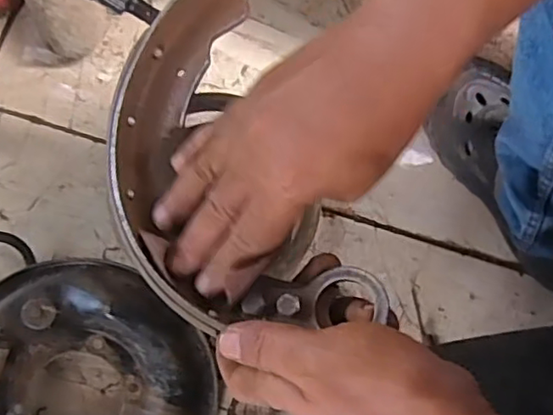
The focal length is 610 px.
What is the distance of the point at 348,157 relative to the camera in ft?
0.889

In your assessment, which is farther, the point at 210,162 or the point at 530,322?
the point at 530,322

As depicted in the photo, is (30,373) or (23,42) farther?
(23,42)

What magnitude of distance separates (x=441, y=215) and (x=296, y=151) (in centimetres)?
44.5

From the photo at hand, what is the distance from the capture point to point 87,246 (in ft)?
2.205

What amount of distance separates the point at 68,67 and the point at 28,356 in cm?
34.0

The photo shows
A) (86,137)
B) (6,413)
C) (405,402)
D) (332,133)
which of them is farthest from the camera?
(86,137)

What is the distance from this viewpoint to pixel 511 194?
55.1 cm

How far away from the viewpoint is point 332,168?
27.2cm

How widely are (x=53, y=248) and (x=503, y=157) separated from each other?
476 mm

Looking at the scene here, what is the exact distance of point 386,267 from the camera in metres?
0.659

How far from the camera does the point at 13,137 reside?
2.345 feet

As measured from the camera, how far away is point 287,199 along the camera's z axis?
0.276m

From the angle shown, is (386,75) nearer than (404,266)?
Yes

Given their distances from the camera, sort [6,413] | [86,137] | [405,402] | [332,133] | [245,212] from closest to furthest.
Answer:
[405,402] < [332,133] < [245,212] < [6,413] < [86,137]

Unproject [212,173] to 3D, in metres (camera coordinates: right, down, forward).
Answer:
(-0.032, -0.017, 0.311)

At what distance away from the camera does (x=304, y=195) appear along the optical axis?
275 mm

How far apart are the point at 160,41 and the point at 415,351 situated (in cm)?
23.6

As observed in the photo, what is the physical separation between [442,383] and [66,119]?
1.934 feet

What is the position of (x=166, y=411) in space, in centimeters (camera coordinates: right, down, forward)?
(-10.9, 20.3, 59.2)

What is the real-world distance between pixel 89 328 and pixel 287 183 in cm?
40.8

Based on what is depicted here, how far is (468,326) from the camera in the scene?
2.083ft

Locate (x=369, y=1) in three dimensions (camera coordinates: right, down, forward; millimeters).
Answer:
(41, -91, 277)
